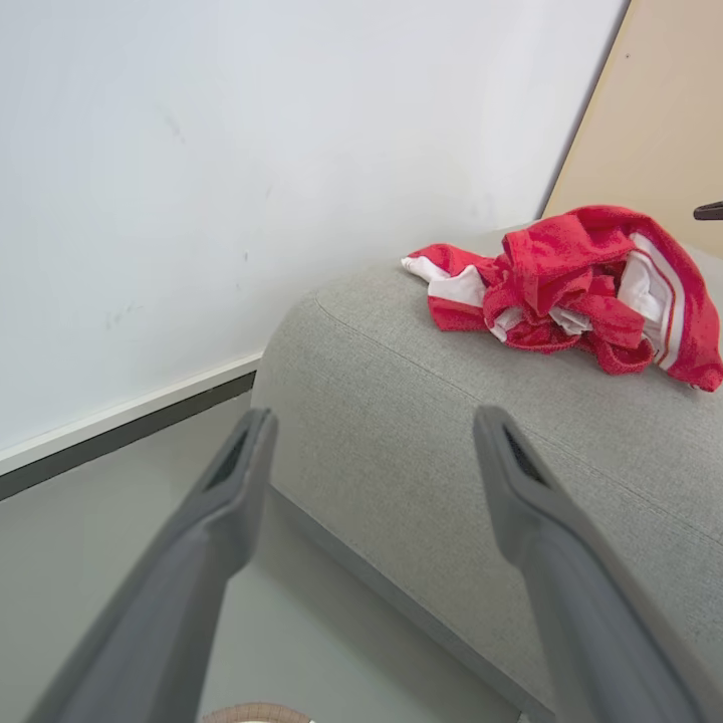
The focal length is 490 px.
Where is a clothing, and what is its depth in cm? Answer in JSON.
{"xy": [591, 287], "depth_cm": 40.6}
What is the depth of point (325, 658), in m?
0.533
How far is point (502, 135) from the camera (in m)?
1.144
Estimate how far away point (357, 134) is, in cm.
76.4
